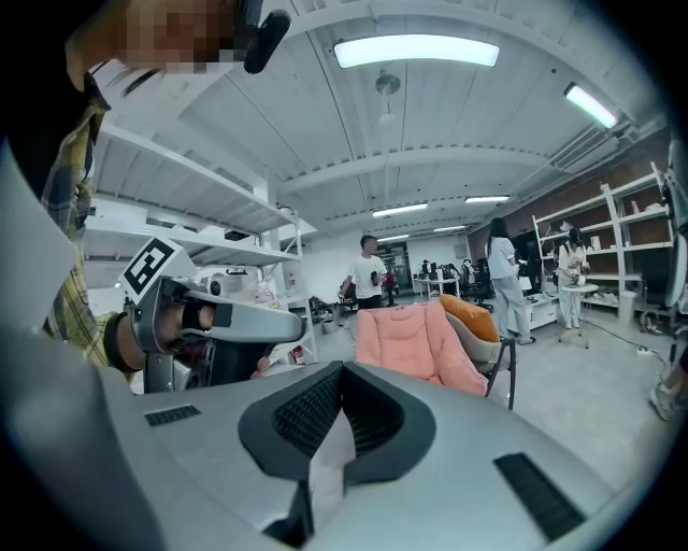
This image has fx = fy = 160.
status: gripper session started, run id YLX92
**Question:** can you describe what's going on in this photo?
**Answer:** it's a wide fisheye view of a big indoor workspace with a gripper in the foreground and someone in a plaid shirt close by on the left. a few people are standing further back among shelves, seats and tables. bright strip lights run along the ceiling.

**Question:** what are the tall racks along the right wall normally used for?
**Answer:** they're normally used for storing things and keeping them off the floor.

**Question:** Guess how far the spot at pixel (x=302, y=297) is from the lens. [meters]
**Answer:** 1.67

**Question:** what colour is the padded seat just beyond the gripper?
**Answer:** it's a salmon pink colour.

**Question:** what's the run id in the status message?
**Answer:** it's YLX92

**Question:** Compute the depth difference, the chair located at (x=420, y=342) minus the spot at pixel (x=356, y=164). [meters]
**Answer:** -1.13

